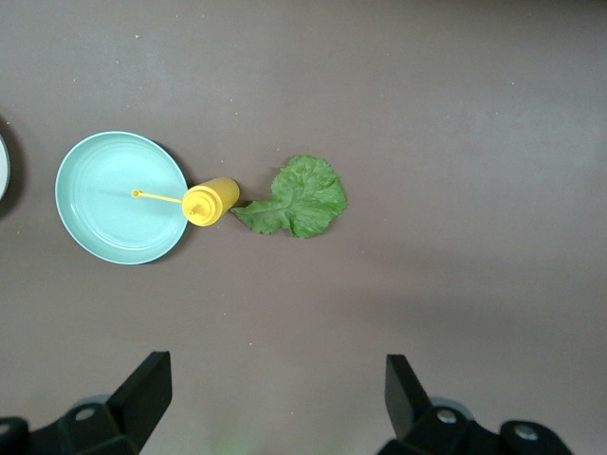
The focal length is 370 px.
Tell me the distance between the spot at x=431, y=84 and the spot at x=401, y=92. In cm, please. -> Roughly 4.3 cm
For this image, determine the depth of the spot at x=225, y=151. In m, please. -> Roughly 0.550 m
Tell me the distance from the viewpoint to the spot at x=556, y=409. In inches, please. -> Roughly 25.0 in
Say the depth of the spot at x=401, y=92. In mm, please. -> Roughly 529 mm
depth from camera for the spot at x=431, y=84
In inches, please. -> Roughly 20.7 in
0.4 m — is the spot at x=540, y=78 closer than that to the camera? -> No
